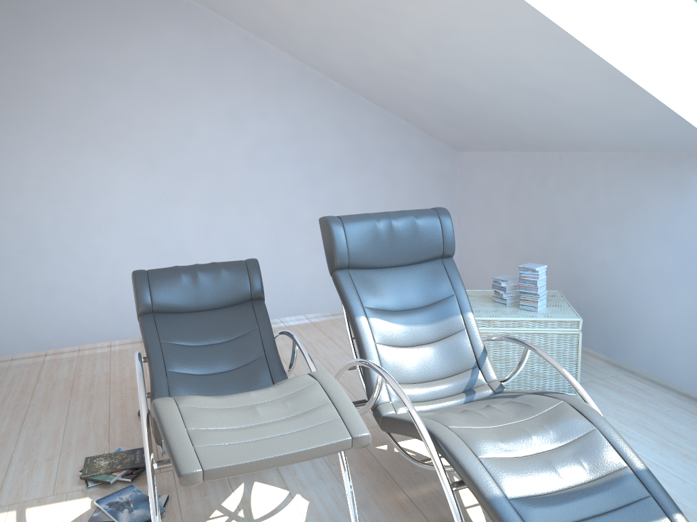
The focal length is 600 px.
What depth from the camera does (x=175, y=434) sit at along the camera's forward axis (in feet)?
6.51

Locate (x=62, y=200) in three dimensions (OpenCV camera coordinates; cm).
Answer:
(-228, -48, 481)

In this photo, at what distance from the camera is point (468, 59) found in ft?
12.0

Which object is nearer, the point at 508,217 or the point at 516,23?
the point at 516,23

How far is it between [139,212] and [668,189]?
155 inches

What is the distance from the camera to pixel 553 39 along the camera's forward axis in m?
2.97

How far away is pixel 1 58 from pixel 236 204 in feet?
6.78

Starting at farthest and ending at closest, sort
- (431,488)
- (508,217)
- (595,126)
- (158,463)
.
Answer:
(508,217), (595,126), (431,488), (158,463)

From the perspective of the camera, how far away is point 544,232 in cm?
490

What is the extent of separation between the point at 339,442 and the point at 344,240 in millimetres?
1369

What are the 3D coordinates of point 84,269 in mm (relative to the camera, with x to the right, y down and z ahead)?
(-2166, 70, 4957)

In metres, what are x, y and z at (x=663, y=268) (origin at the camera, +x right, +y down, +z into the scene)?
(2.00, 0.05, 3.84)

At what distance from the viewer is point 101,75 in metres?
4.76

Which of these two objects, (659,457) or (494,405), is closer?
(494,405)

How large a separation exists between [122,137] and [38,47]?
2.84 feet

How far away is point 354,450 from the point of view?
128 inches

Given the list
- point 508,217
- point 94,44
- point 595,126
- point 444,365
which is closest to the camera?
point 444,365

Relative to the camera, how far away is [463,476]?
2.09 meters

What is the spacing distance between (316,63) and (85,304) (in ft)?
9.18

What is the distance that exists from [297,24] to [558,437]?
11.1ft

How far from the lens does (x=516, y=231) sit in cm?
523

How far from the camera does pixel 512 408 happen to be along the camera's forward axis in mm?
2560

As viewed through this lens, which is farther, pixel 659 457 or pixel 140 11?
pixel 140 11
